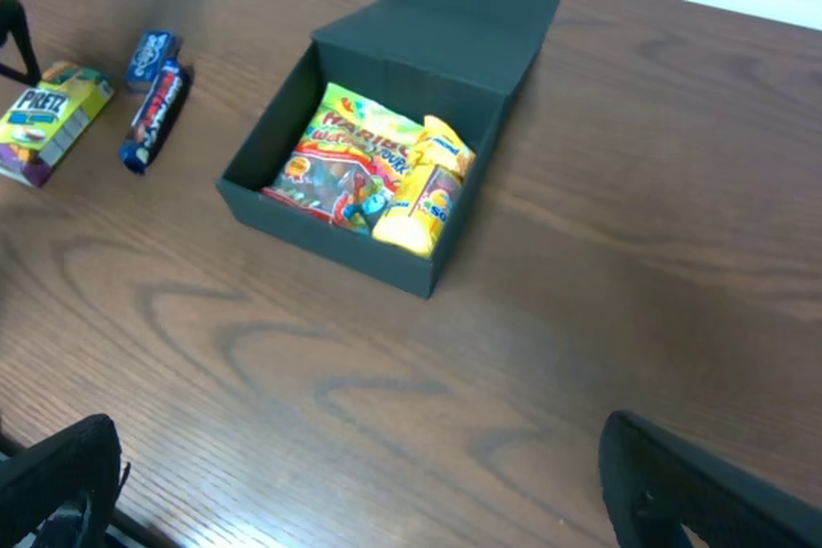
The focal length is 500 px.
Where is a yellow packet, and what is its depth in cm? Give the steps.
Location: (408, 227)
Opposite edges: (405, 178), (453, 200)
Apparent size = √((453 − 405)² + (200 − 178)²) = 53 px
Actual size ≈ 4.6 cm
Depth = focal length × actual size / apparent size = 500 × 4.6 / 53 = 43.4 cm
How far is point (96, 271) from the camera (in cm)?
48.4
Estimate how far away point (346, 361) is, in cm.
42.8
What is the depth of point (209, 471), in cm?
40.1
